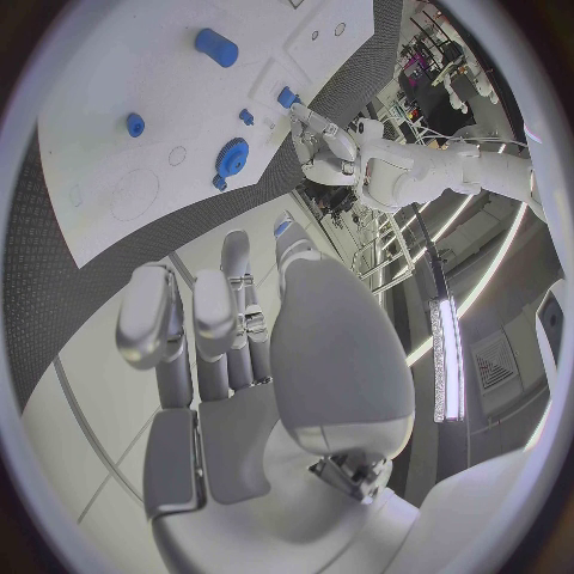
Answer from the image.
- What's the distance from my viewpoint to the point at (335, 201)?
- Around 179.3 cm.
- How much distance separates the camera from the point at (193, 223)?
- Around 29.8 cm.
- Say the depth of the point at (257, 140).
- Around 24.6 cm.
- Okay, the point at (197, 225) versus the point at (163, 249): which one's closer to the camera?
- The point at (163, 249).
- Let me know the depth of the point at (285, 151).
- Around 36.5 cm.
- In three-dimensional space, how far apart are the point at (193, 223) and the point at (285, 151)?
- Around 27.1 cm.
